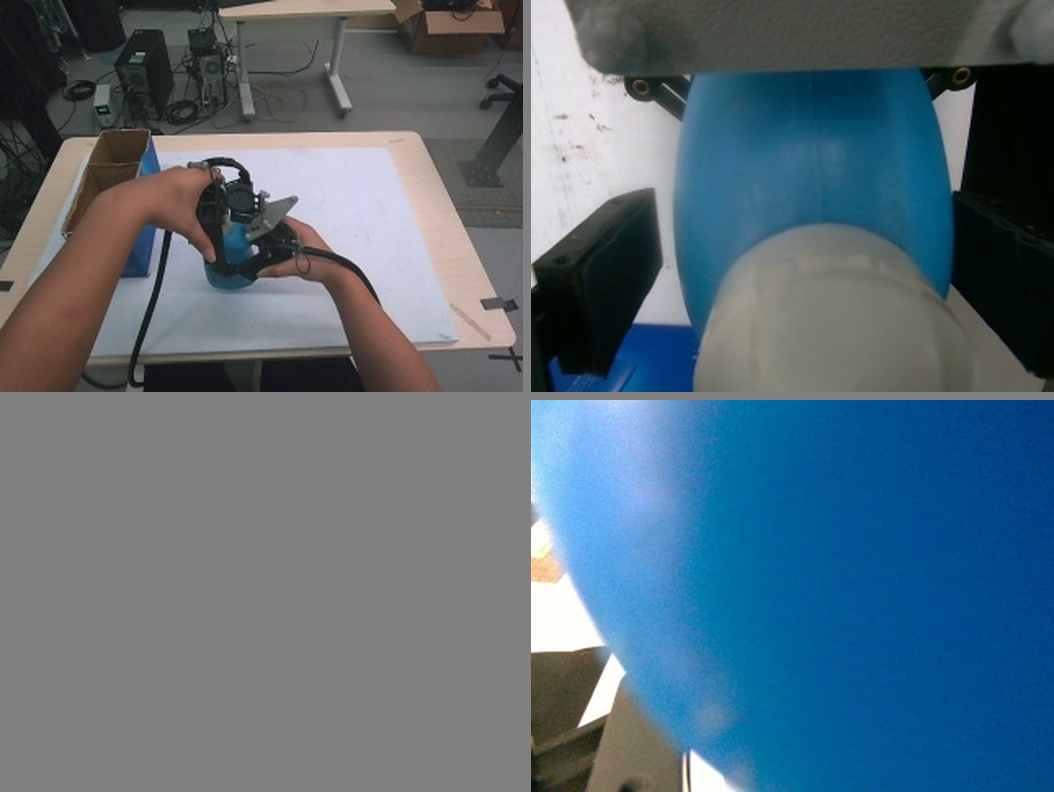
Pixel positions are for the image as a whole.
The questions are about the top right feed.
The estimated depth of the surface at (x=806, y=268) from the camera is 5.7cm.
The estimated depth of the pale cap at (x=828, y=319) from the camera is 5.2cm.
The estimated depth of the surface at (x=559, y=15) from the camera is 22.5cm.
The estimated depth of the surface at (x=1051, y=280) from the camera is 6.9cm.
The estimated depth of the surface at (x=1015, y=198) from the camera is 37.8cm.
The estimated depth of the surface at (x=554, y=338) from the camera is 6.5cm.
